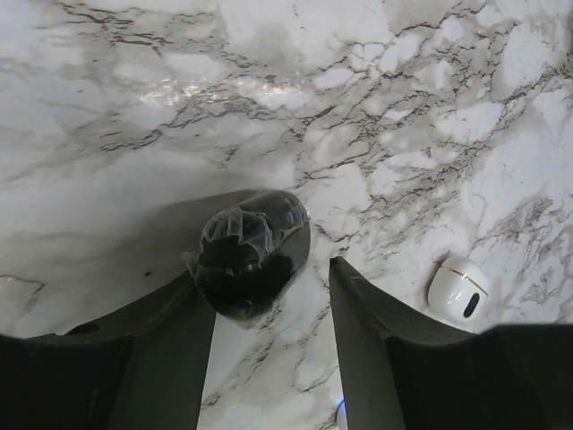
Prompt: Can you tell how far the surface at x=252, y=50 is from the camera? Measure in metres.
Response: 0.143

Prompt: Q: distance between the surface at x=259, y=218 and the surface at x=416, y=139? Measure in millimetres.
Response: 132

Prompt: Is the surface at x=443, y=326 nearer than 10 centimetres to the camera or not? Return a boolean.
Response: true

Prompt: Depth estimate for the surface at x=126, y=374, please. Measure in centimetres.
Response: 6.5

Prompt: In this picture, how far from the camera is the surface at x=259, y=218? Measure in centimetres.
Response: 12.2

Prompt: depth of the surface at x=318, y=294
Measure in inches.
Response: 7.5

